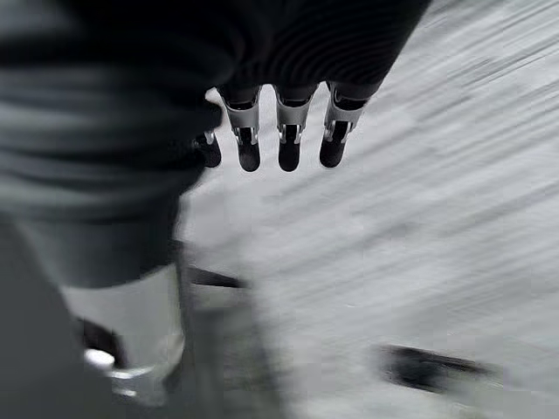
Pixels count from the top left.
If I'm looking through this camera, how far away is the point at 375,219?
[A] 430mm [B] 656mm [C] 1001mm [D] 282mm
B

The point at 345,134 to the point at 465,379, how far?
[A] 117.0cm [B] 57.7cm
B

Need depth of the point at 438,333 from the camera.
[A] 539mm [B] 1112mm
A

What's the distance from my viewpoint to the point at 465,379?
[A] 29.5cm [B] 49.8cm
B

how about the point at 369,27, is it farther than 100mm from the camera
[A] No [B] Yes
A

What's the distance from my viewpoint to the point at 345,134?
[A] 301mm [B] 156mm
B

